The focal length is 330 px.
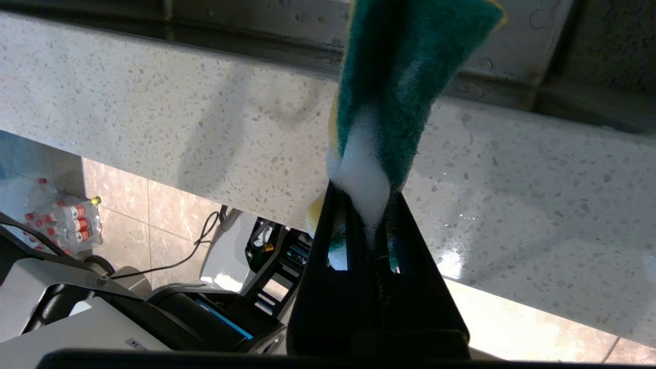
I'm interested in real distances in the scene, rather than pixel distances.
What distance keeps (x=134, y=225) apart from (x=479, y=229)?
1.706 meters

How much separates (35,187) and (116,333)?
1723 mm

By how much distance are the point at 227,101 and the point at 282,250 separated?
0.830 metres

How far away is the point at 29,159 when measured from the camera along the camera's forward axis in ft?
5.210

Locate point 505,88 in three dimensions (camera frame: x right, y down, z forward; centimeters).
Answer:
(17.3, -9.4, 31.8)

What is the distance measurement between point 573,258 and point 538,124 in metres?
0.074

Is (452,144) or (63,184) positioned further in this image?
(63,184)

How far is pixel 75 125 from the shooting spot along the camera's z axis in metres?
0.267

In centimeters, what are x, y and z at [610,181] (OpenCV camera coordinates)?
(13.7, -0.2, 15.6)

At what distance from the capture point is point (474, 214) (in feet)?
0.602

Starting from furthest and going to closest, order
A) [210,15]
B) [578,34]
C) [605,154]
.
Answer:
1. [210,15]
2. [578,34]
3. [605,154]

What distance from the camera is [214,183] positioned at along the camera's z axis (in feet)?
0.781

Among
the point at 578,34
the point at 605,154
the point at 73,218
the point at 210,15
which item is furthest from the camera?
the point at 73,218

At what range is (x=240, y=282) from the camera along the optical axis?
1111mm

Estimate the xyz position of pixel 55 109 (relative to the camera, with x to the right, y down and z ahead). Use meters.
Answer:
(-0.224, -0.063, 0.269)

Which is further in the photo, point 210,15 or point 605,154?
point 210,15

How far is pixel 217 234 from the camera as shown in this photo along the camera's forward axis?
108.9 centimetres

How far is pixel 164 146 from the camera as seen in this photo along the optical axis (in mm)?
243

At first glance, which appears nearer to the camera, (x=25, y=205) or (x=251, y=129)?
(x=251, y=129)

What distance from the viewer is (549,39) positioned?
316mm

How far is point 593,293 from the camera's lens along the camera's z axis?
0.569ft

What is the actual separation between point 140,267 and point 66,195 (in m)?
0.485

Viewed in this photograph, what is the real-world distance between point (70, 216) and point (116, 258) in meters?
0.299
